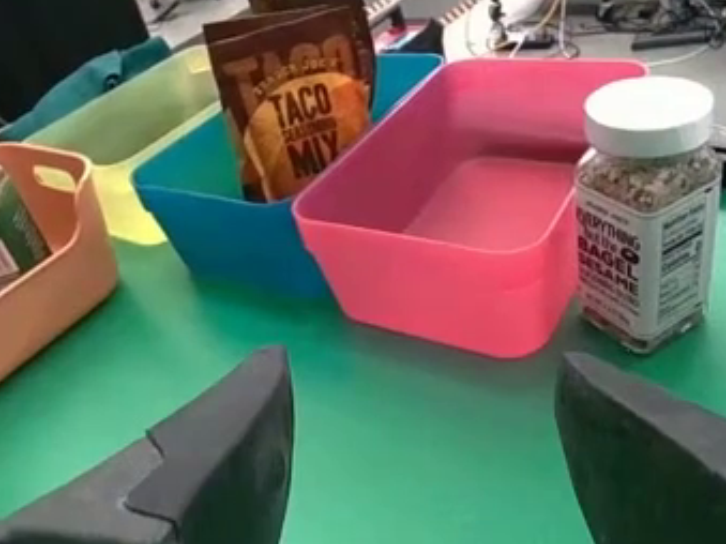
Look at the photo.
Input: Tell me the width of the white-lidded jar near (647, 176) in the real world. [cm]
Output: 5.3 centimetres.
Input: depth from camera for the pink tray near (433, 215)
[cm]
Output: 42.3 centimetres.
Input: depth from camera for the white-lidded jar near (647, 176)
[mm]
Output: 258 millimetres.
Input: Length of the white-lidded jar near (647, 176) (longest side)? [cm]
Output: 11.3 centimetres.
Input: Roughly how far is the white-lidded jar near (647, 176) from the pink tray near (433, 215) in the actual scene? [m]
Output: 0.177 metres.
